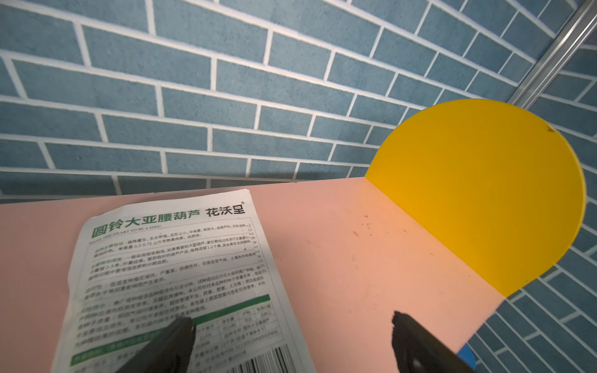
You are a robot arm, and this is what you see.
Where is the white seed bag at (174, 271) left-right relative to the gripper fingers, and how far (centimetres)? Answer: 7.5 centimetres left
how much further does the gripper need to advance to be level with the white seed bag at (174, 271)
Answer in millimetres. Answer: 38 millimetres
